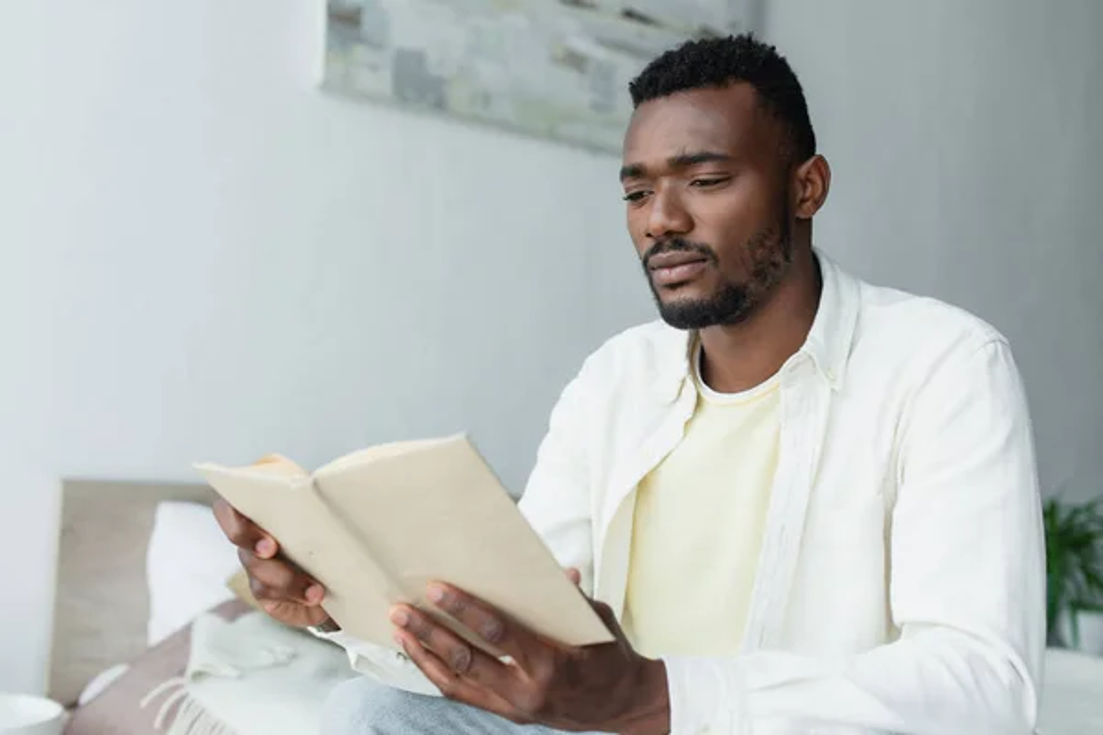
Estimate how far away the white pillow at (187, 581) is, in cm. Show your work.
Edges: (163, 501), (163, 639)
True size ≈ 20.6 cm
Size in the image = 639 - 501 = 138 px
Focal length ≈ 1110 px
Distance = focal length × true size / size in the image = 1110 × 20.6 / 138 = 165.7 cm
